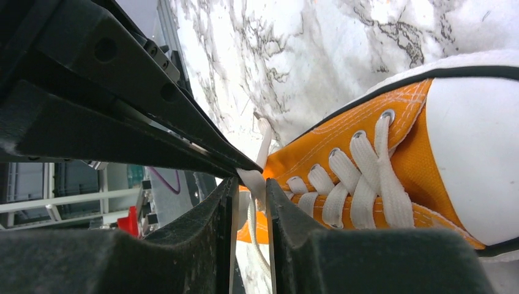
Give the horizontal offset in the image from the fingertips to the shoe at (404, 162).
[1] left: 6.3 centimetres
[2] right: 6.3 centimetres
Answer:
2
